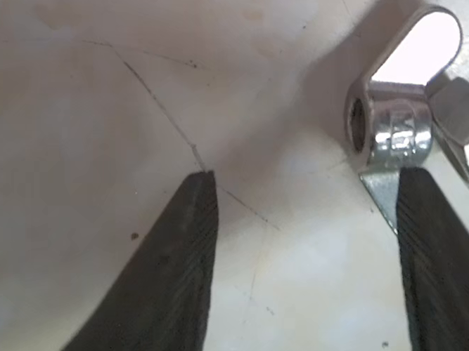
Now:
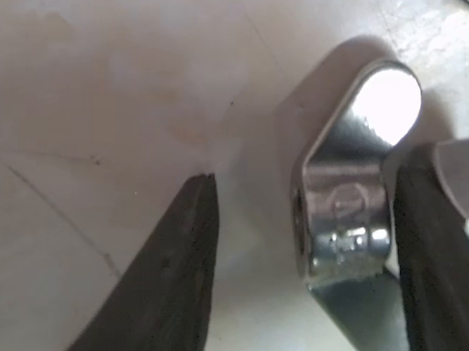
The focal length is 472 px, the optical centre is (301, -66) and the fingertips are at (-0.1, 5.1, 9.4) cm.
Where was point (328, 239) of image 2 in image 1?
[382, 137]
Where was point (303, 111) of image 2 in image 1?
[359, 39]
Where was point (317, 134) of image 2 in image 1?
[374, 60]
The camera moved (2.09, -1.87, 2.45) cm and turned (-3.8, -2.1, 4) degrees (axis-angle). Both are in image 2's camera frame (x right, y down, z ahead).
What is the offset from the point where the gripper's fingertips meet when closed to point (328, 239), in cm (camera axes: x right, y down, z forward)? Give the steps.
Match in image 1: (382, 137)
Lens distortion: small
Without the rotation = (382, 137) rotated by (3.8, 2.1, -4) degrees = (410, 96)
Shift in y = 96 - 239 = -143 px
Pixels from centre = 96 - (-66) = 162 px
Depth = (focal length × move down - pixels from centre × move ahead) / shift = (472 × (-1.87) - 162 × 2.45) / (-143) = (-882.64 - 396.9) / (-143) = -1279.54 / (-143) = 8.9 cm
Right of the camera ≈ 0.5 cm
Down from the camera ≈ 5.4 cm
From the fingertips = (right, down, depth) - fingertips = (0.5, 5.4, 8.9) - (-0.1, 5.1, 9.4) = (0.6, 0.3, -0.5) cm
Between the fingers? yes
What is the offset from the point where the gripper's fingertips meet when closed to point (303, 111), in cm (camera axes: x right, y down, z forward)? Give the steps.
Match in image 1: (359, 39)
Lens distortion: small
Without the rotation = (359, 39) rotated by (3.8, 2.1, -4) degrees = (382, 2)
Shift in y = 2 - 111 = -109 px
Pixels from centre = 2 - (-66) = 68 px
Depth = (focal length × move down - pixels from centre × move ahead) / shift = (472 × (-1.87) - 68 × 2.45) / (-109) = (-882.64 - 166.6) / (-109) = -1049.24 / (-109) = 9.6 cm
Right of the camera ≈ 0.0 cm
Down from the camera ≈ 3.4 cm
From the fingertips = (right, down, depth) - fingertips = (0.0, 3.4, 9.6) - (-0.1, 5.1, 9.4) = (0.1, -1.7, 0.2) cm
Between the fingers? maybe
